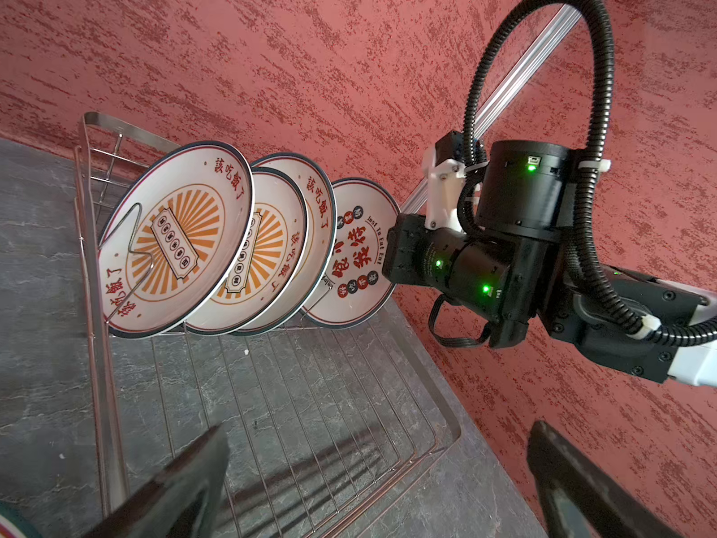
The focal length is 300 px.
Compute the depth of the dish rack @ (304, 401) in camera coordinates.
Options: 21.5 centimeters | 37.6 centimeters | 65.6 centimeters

37.6 centimeters

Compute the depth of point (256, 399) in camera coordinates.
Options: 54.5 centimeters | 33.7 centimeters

33.7 centimeters

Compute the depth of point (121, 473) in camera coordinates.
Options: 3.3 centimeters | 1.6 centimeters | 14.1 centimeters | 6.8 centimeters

14.1 centimeters

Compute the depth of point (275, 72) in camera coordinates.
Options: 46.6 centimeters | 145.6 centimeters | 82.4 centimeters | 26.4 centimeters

46.6 centimeters

